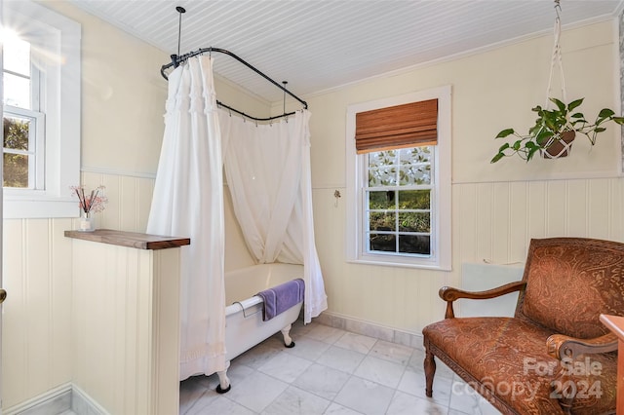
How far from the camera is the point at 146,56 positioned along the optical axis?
2068 mm

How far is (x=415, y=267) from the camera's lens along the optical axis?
7.97 ft

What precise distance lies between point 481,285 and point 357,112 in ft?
6.18

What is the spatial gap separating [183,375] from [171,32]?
234cm

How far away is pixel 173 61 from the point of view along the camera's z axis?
180 centimetres

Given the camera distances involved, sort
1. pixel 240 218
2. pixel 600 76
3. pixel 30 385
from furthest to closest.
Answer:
pixel 240 218 > pixel 600 76 > pixel 30 385

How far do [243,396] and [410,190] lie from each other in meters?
2.12

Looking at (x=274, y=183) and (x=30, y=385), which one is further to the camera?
(x=274, y=183)

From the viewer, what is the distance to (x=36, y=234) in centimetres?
156

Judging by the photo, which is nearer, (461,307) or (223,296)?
(223,296)

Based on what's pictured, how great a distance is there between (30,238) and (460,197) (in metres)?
2.95

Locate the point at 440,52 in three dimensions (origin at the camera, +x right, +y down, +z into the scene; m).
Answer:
(1.06, -1.28, 2.23)

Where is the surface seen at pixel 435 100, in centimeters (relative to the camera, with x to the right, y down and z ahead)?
(107, -92, 234)

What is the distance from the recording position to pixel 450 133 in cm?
230

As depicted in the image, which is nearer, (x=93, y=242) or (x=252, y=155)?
(x=93, y=242)

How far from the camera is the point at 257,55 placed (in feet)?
7.47

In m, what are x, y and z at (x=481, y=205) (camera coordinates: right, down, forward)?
(1.37, -0.02, 2.18)

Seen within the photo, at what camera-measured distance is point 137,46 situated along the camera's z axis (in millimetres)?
2014

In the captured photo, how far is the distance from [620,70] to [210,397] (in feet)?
11.2

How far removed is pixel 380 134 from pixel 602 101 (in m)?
1.50

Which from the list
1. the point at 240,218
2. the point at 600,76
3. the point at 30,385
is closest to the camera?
the point at 30,385

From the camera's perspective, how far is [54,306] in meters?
1.64

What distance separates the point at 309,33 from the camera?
1.99 meters
